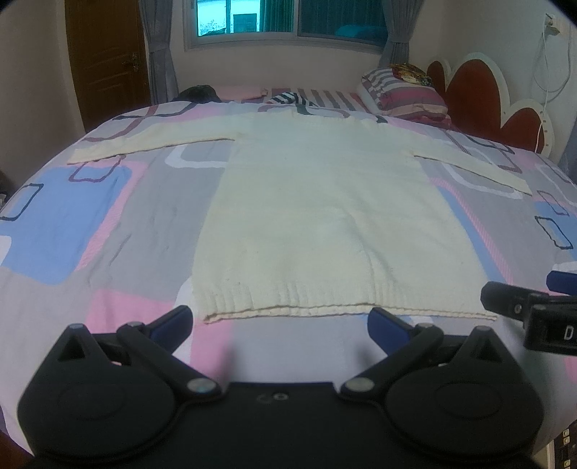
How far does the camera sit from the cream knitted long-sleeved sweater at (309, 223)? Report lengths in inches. approx. 12.8in
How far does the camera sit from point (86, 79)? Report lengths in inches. approx. 61.3in
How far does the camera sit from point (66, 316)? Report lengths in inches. approx. 8.0in
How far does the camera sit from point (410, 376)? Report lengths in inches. approx. 2.3in
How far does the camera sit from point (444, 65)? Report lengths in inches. approx. 55.2in
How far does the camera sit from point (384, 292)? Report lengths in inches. approx. 10.0in
